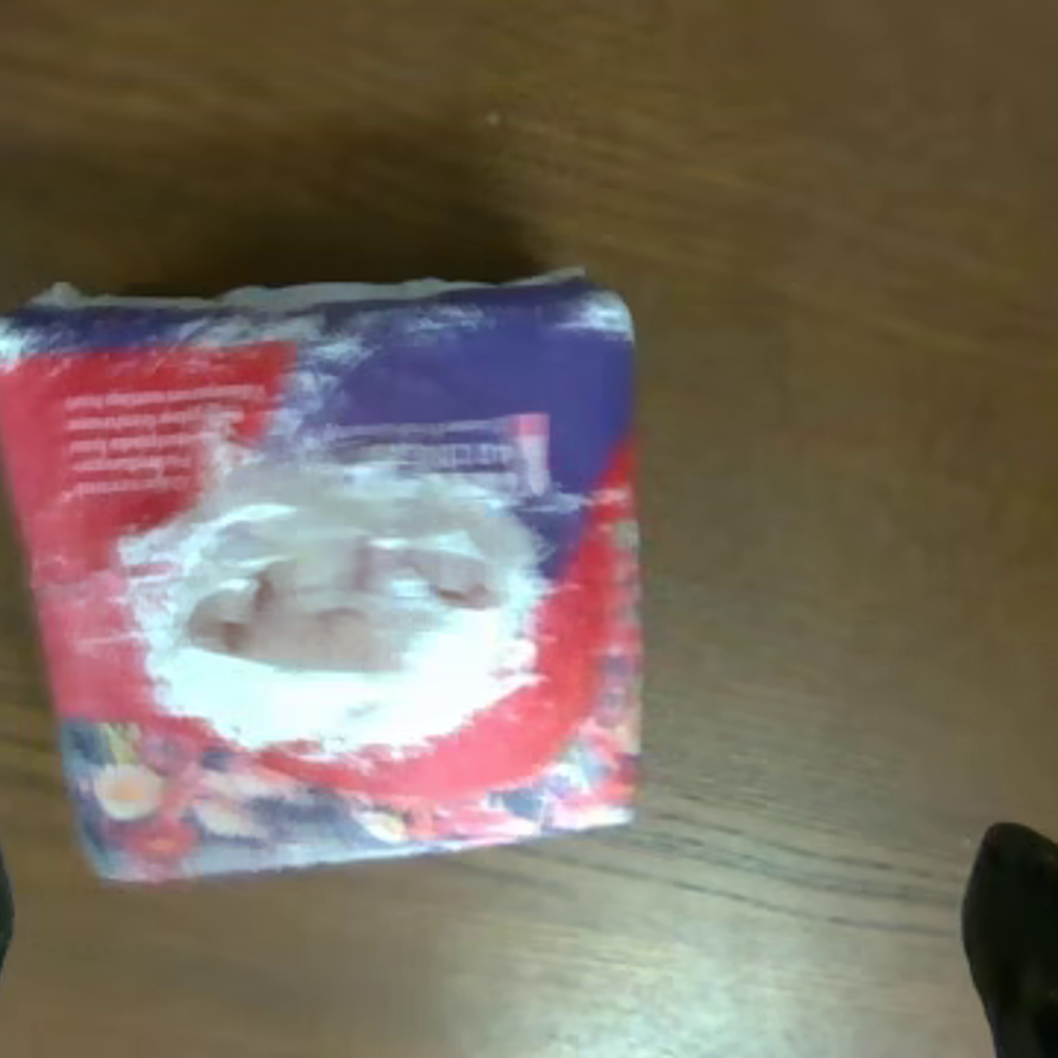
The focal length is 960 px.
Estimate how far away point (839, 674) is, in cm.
28.1
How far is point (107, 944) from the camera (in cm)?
26.3
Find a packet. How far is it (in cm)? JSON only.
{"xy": [318, 465], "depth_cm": 16.0}
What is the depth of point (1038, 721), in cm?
29.5
